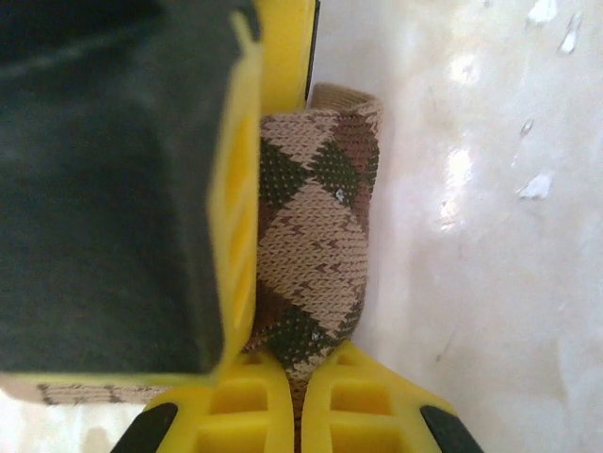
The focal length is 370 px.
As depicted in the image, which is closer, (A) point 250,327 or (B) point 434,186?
(A) point 250,327

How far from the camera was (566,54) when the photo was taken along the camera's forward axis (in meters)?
0.10

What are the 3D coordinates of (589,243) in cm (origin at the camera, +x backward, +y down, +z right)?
(-8.9, 0.3, 7.1)

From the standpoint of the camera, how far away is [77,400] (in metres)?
0.08

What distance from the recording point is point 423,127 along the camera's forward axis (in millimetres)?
107

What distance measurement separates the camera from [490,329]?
9.5 cm

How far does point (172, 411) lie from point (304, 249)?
0.04 meters

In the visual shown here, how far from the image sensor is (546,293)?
0.299 feet

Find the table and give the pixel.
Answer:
(490, 283)

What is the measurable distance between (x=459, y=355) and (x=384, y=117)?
7.0 centimetres

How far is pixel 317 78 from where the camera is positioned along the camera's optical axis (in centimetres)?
12.2

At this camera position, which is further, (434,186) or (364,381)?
(434,186)

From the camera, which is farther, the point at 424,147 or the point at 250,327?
the point at 424,147

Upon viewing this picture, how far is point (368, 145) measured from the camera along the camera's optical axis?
8.1 cm

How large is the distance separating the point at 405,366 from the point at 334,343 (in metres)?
0.04

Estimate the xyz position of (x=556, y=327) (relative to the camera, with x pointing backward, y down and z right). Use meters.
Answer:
(-0.090, 0.024, 0.064)

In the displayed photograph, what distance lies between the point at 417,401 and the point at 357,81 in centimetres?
9.2

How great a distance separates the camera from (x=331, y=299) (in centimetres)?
7.5
